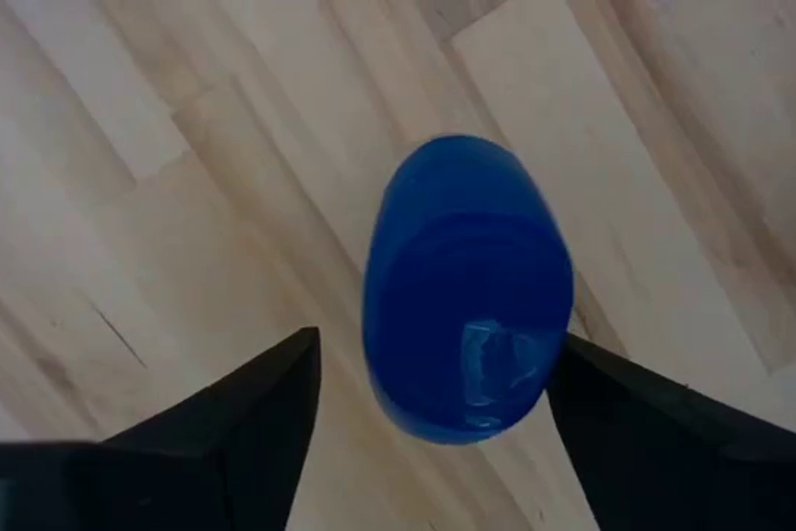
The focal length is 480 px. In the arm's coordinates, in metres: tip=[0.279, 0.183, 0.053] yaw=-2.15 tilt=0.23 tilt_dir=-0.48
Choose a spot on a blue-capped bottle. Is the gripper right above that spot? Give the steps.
Blue-capped bottle: pixel (469, 289)
Going straight down, the gripper lands at: (442, 352)
Offset right in the image ≈ 0.004 m
Offset up in the image ≈ 0.018 m
Image right, in the arm's axes = (cos(yaw), sin(yaw)) = (cos(-2.15), sin(-2.15)) = (-0.547, -0.837)
Image up, in the arm's axes = (-sin(yaw), cos(yaw)) = (0.837, -0.547)
Move = offset right · image right + offset up · image up = 0.004 · (-0.547, -0.837) + 0.018 · (0.837, -0.547) = (0.013, -0.013) m
New position = tip + move = (0.279, 0.183) + (0.013, -0.013) = (0.292, 0.170) m
Length of the move = √(0.013² + (-0.013)²) = 0.018 m
Lined up (within 0.02 m)? 0.018 < 0.02, so yes
